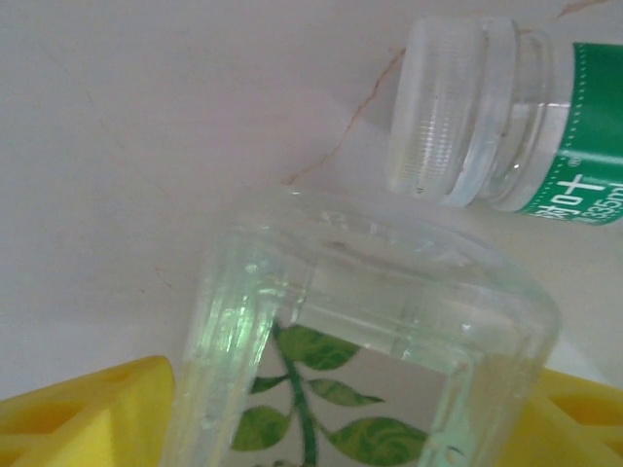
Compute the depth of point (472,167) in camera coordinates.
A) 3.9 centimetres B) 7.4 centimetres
B)

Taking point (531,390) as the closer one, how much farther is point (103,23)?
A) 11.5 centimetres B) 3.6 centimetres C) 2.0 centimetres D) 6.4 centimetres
B)

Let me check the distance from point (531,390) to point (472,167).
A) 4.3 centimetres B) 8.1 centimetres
A)

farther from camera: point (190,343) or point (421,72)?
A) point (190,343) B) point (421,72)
A)

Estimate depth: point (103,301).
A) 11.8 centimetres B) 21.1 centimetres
A)

